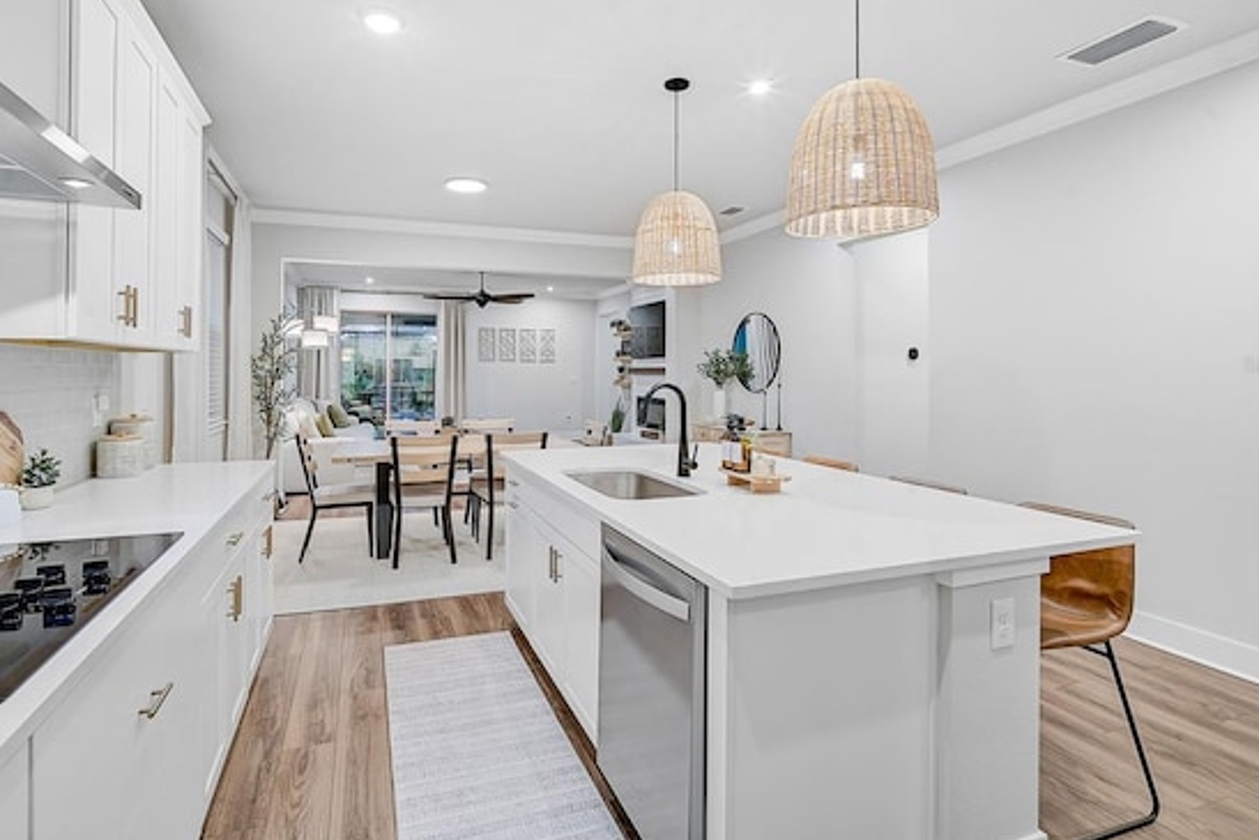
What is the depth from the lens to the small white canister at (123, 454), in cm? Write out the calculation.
Edge pixels: (95, 456), (146, 456)
Real size across the line of sight ≈ 19.7 cm
Size in pixels = 146 - 95 = 51 px
Focal length ≈ 670 px
Distance from the camera = focal length · real size / size in pixels = 670 · 19.7 / 51 = 258.8 cm
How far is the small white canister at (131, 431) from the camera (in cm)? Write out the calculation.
Edge pixels: (144, 412), (144, 467)
Real size across the line of sight ≈ 22.2 cm
Size in pixels = 467 - 412 = 55 px
Distance from the camera = focal length · real size / size in pixels = 670 · 22.2 / 55 = 270.4 cm
